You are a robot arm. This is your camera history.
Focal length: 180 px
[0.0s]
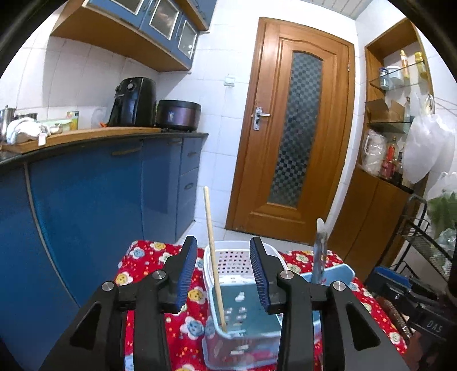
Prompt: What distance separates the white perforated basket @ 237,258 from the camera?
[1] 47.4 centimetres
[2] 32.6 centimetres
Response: 2

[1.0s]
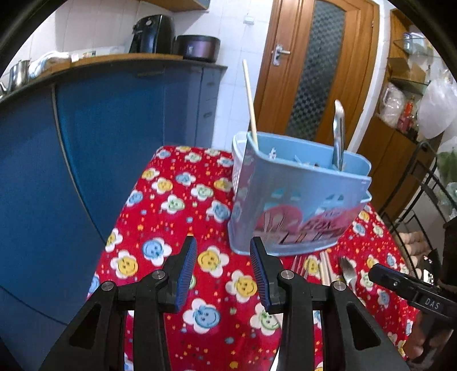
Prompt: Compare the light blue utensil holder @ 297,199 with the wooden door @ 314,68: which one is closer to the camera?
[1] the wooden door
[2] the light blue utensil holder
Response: 2

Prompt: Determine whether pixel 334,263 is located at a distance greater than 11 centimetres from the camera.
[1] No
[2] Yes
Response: 2

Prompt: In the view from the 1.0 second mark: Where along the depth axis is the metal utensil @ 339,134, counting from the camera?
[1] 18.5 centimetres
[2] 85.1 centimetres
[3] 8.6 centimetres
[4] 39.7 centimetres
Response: 1

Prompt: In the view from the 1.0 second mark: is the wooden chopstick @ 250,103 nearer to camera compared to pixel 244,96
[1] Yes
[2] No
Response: 1

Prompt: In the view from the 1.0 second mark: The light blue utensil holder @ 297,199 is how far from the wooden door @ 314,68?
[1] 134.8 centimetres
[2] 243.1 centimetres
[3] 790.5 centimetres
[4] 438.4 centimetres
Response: 1

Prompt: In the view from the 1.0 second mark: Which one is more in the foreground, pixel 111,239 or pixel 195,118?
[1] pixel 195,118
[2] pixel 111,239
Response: 2

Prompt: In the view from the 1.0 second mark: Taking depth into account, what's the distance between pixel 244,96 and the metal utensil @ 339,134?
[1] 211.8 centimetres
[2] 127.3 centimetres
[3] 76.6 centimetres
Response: 2

